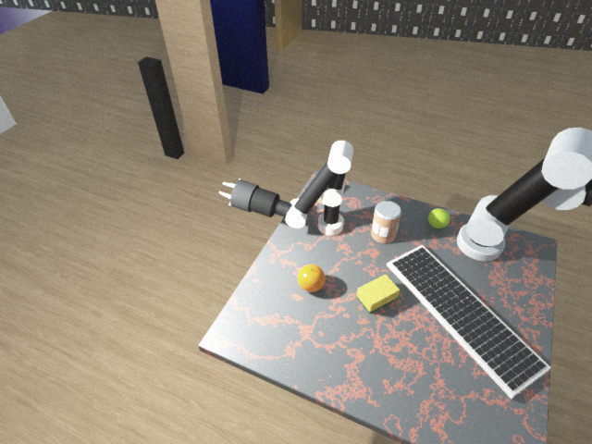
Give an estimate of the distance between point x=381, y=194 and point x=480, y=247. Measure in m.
0.35 m.
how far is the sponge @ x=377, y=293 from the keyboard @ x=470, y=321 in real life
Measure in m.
0.24 m.
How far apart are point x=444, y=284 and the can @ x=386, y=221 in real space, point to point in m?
0.23 m.
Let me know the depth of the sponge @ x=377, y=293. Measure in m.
1.09 m.
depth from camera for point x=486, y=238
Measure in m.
1.15 m.
